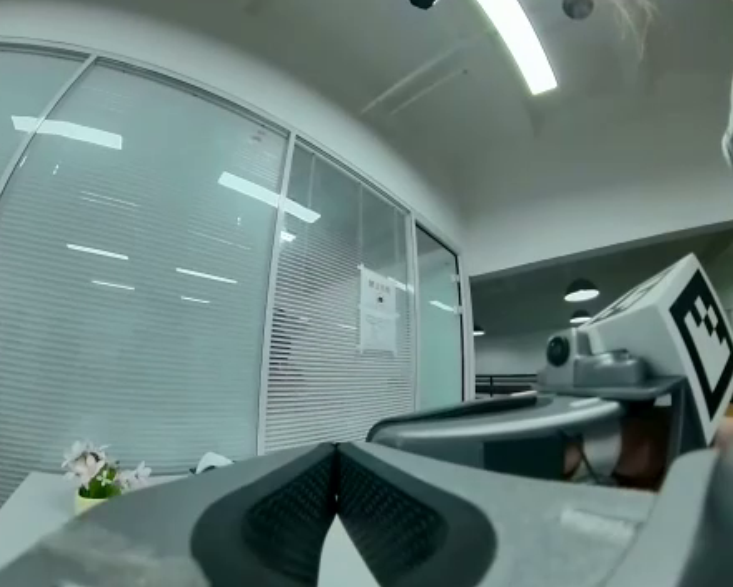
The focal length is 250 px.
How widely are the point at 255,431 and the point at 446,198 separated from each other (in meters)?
2.56

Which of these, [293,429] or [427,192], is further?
[427,192]

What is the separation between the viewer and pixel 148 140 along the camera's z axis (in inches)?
26.03

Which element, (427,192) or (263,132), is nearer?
(263,132)

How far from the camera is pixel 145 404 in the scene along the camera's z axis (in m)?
0.54

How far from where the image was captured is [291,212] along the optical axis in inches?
43.43

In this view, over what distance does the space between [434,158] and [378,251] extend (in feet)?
5.63

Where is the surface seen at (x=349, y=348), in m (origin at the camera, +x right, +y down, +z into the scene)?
(-0.078, 0.269, 1.204)

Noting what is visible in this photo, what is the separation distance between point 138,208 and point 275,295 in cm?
59.9

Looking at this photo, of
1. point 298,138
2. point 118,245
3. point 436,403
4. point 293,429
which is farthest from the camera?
point 436,403

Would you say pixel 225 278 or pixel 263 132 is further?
pixel 263 132

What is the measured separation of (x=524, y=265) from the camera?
2.15 m

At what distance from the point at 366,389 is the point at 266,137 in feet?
4.49

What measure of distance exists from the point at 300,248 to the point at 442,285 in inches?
56.25

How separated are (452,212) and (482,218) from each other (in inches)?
13.01

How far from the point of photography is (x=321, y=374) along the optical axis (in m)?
1.05

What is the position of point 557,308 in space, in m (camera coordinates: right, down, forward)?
(3.104, 0.187, 3.674)

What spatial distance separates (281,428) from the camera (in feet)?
2.81

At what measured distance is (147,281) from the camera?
617mm

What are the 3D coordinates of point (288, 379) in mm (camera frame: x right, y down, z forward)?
(-306, 346, 927)

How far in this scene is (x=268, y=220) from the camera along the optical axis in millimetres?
1004

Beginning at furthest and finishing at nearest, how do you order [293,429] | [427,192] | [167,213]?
[427,192]
[293,429]
[167,213]

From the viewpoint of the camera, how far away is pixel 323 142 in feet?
4.45
